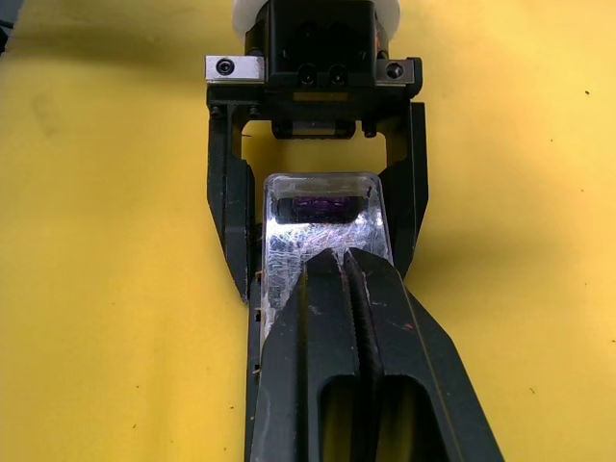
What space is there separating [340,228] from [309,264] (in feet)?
0.123

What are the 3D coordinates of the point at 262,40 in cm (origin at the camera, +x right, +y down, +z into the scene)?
(-1.6, -6.5, 13.0)

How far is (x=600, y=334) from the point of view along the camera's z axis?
0.454 feet

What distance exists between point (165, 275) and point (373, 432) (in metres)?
0.100

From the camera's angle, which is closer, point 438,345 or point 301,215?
point 438,345

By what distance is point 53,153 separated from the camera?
16.1 centimetres

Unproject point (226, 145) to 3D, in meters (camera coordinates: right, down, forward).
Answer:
(-0.029, -0.029, 0.132)

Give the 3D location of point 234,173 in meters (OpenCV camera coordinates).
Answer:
(-0.026, -0.019, 0.130)

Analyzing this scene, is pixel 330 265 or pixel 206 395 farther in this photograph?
pixel 206 395

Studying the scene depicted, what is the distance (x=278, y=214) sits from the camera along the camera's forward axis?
11.9 centimetres

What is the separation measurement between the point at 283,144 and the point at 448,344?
0.406 ft

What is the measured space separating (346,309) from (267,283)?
4.7 centimetres

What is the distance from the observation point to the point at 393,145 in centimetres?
14.4

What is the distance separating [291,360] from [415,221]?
0.082 metres

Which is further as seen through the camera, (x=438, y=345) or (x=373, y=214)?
(x=373, y=214)

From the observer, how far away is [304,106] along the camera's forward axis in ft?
0.441

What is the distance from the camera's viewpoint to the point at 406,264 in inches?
5.11

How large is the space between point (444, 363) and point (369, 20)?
4.27 inches

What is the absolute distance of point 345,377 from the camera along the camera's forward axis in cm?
5.6

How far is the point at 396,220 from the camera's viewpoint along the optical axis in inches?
5.15

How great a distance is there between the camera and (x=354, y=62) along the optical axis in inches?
4.76
